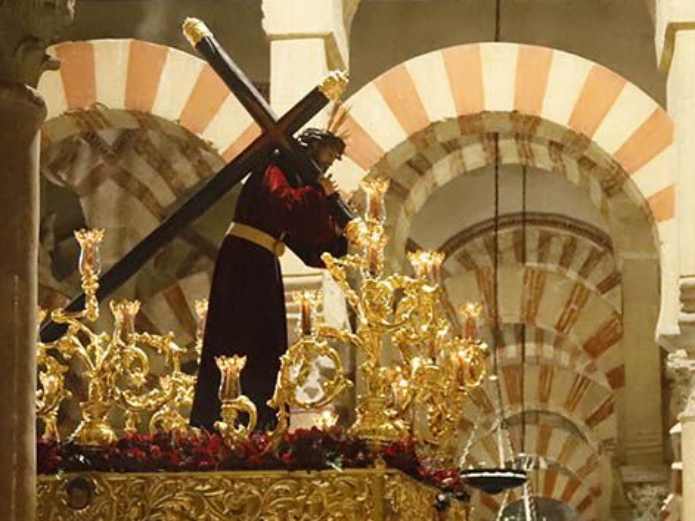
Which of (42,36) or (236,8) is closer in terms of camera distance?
(42,36)

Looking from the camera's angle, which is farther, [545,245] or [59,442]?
[545,245]

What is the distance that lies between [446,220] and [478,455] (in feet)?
19.3

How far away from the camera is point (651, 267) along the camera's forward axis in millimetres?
12817

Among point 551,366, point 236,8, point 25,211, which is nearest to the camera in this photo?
point 25,211

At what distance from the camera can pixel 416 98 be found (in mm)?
10122

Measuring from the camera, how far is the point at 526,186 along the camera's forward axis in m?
15.6

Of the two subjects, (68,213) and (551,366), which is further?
(551,366)

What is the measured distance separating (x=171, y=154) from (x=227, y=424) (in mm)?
7611

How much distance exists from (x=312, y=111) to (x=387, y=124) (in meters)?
3.20

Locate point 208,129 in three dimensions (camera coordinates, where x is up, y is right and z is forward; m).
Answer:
(0.82, -0.87, 10.34)

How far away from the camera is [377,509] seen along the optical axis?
5.40m

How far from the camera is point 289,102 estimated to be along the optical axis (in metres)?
9.36

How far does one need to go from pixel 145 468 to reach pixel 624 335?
304 inches

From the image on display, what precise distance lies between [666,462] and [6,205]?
30.1ft

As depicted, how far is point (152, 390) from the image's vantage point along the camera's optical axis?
21.8ft

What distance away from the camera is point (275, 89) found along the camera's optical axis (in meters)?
9.42

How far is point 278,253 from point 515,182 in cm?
911

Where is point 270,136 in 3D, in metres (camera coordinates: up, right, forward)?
(0.51, -0.31, 6.74)

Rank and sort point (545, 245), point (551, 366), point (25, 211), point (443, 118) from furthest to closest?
point (551, 366), point (545, 245), point (443, 118), point (25, 211)

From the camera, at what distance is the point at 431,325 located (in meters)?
5.99

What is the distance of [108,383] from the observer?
6.17m

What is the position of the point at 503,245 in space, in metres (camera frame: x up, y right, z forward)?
(0.15, 1.61, 16.55)
